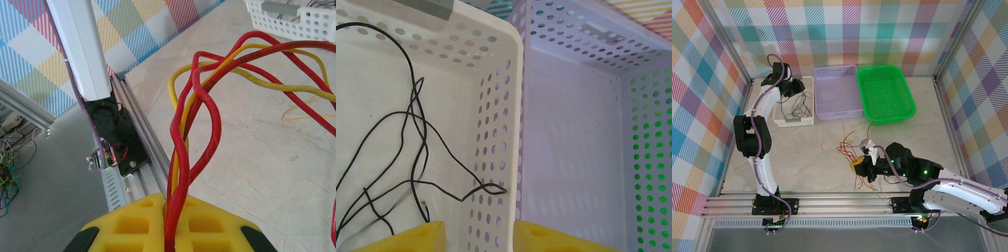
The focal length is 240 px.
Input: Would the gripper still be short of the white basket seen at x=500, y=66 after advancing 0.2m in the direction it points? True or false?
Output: false
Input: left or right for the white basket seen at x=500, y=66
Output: right
